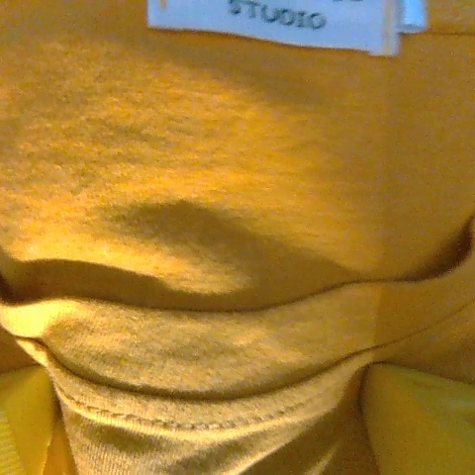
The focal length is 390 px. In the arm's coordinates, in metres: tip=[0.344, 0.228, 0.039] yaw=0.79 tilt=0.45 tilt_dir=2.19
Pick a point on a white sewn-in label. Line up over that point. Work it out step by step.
White sewn-in label: pixel (365, 25)
Spot straight below the gripper: (209, 385)
Gap right in the picture ≈ 0.033 m
Gap up in the picture ≈ 0.079 m
Picture right, in the arm's axes = (cos(yaw), sin(yaw)) = (cos(0.79), sin(0.79)) = (0.704, 0.710)
Picture up, in the arm's axes = (-sin(yaw), cos(yaw)) = (-0.710, 0.704)
Move = gap right · picture right + gap up · picture up = 0.033 · (0.704, 0.710) + 0.079 · (-0.710, 0.704) = (-0.033, 0.079) m
New position = tip + move = (0.344, 0.228) + (-0.033, 0.079) = (0.311, 0.307) m
Length of the move = √((-0.033)² + 0.079²) = 0.086 m
Lined up before the move (within 0.02 m)? 0.086 ≥ 0.02, so no
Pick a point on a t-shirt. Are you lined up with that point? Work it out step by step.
T-shirt: pixel (205, 225)
Spot straight below the gripper: (209, 385)
Gap right in the picture ≈ -0.002 m
Gap up in the picture ≈ 0.037 m
Picture right, in the arm's axes = (cos(yaw), sin(yaw)) = (cos(0.79), sin(0.79)) = (0.704, 0.710)
Picture up, in the arm's axes = (-sin(yaw), cos(yaw)) = (-0.710, 0.704)
Move = gap right · picture right + gap up · picture up = -0.002 · (0.704, 0.710) + 0.037 · (-0.710, 0.704) = (-0.028, 0.025) m
New position = tip + move = (0.344, 0.228) + (-0.028, 0.025) = (0.316, 0.253) m
Length of the move = √((-0.028)² + 0.025²) = 0.038 m
Lined up (within 0.02 m)? 0.038 ≥ 0.02, so no
